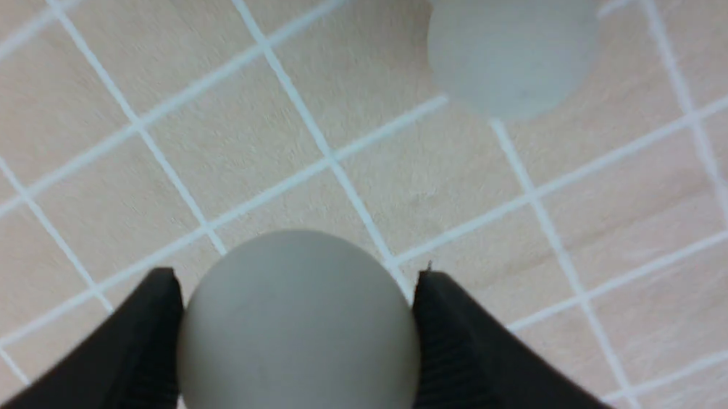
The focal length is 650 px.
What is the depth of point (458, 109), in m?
0.187
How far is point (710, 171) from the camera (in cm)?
18.6
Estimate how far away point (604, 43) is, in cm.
17.5
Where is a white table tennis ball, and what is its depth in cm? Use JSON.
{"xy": [298, 339], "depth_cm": 9.4}
